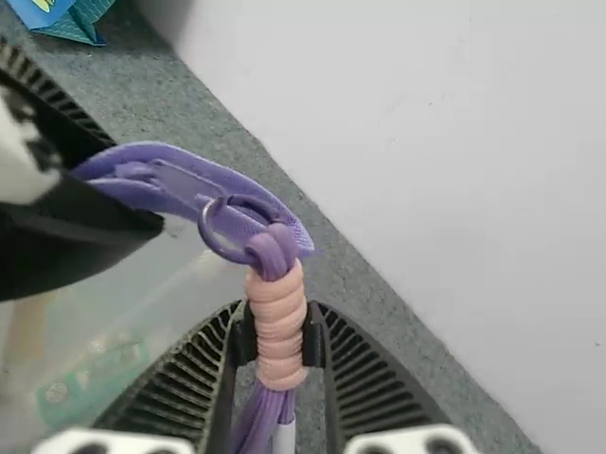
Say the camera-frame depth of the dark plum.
Not in this picture.
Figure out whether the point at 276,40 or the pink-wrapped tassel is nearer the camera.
The pink-wrapped tassel.
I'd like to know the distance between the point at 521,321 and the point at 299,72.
0.355 m.
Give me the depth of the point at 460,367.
0.483 m.
